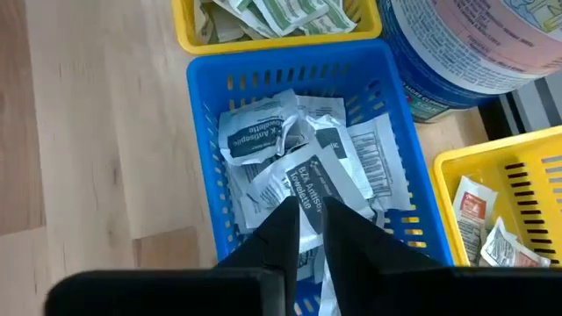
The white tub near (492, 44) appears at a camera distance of 12 cm.
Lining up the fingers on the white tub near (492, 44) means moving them 8 cm right and 6 cm up.
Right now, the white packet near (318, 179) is 4 cm from the gripper tips.
